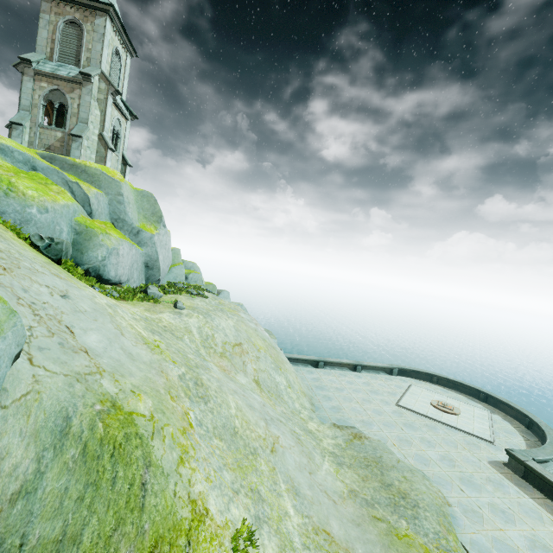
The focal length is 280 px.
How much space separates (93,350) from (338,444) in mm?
12232

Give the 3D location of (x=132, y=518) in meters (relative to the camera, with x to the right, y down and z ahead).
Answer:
(-2.69, 4.54, 5.18)

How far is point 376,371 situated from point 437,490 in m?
14.4

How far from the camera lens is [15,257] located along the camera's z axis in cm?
761

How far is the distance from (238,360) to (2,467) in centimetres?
1105

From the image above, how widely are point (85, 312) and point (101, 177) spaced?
43.9 ft

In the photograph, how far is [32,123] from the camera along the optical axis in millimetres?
21641

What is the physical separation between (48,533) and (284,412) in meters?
11.2

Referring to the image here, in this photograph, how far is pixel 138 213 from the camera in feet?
63.5

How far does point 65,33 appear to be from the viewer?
72.9 ft

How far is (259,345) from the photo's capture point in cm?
1836

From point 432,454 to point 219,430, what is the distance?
12795 millimetres

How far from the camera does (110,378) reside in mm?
6367

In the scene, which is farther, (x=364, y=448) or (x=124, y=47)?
(x=124, y=47)

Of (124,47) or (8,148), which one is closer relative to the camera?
(8,148)

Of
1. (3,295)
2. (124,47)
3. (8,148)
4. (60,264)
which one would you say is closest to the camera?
(3,295)

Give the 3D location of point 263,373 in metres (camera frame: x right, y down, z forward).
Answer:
(-0.74, 5.74, 16.33)

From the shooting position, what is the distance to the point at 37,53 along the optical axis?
867 inches

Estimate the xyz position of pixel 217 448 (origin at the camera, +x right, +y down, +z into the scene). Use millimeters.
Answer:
(-1682, 4897, 7855)

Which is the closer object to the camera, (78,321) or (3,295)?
(3,295)

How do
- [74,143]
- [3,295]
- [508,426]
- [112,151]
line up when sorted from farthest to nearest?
[112,151] > [74,143] > [508,426] > [3,295]

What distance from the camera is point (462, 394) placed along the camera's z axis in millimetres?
24266

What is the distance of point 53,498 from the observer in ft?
15.6
